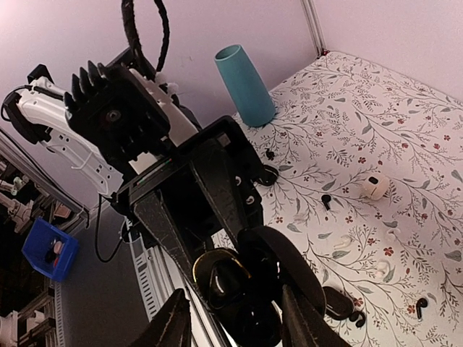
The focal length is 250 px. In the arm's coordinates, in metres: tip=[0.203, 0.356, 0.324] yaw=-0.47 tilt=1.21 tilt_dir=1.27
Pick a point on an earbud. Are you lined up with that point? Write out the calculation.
Earbud: at (422, 303)
Going straight down, the gripper lands at: (235, 298)
Offset right in the image ≈ 0.167 m
Offset up in the image ≈ 0.000 m
Image right, in the arm's axes = (cos(yaw), sin(yaw)) = (cos(-0.47), sin(-0.47)) = (0.892, -0.453)
Image up, in the arm's axes = (-sin(yaw), cos(yaw)) = (0.453, 0.892)
Move = offset right × image right + offset up × image up = 0.167 × (0.892, -0.453) + 0.000 × (0.453, 0.892) = (0.149, -0.076) m
New position = tip + move = (0.203, 0.356) + (0.149, -0.076) = (0.352, 0.280) m
Distance to move = √(0.149² + (-0.076)²) = 0.167 m
Lined up (within 0.02 m)? 0.167 ≥ 0.02, so no
